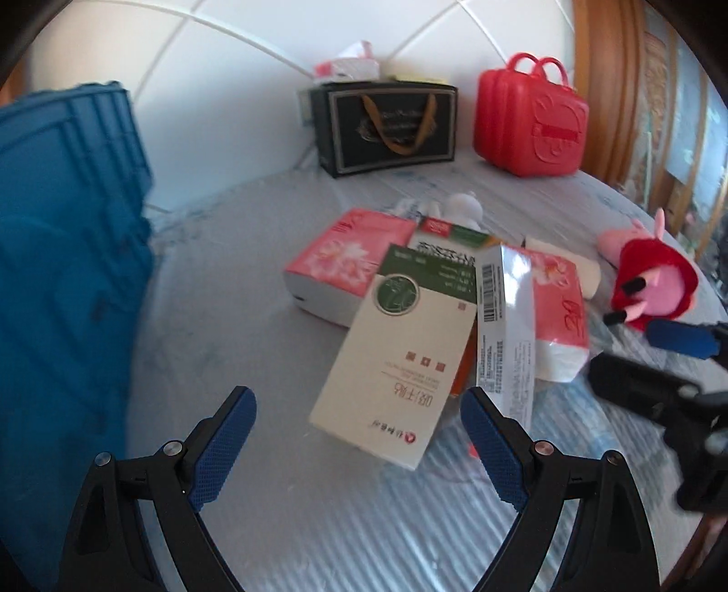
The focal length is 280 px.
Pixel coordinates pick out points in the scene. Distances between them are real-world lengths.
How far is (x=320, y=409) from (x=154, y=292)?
0.311 meters

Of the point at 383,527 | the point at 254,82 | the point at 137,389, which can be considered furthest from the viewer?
the point at 254,82

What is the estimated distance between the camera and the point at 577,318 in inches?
6.86

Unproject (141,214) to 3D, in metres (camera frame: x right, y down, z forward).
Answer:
(-0.263, -0.115, 0.248)

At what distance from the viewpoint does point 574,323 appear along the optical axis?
172 mm

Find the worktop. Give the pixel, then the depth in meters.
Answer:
(409,523), 0.143 meters

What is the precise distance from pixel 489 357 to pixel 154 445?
278mm

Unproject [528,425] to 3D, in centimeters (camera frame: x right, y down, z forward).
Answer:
(11.4, 7.7, 15.2)

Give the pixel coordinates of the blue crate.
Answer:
(68,227)

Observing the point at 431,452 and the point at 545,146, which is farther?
the point at 545,146

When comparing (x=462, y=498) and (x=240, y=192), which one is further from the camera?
(x=240, y=192)

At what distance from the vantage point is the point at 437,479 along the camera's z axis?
16.2cm

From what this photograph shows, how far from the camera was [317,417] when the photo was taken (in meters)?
0.166

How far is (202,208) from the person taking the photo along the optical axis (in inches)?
18.76

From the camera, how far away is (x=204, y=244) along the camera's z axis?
0.378 m

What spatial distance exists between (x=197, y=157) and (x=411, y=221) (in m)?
0.502

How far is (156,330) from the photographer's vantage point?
0.268 metres

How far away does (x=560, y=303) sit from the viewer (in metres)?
0.186

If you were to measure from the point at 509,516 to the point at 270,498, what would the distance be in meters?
0.167

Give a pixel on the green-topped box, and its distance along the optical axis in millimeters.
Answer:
[396,359], 169 millimeters
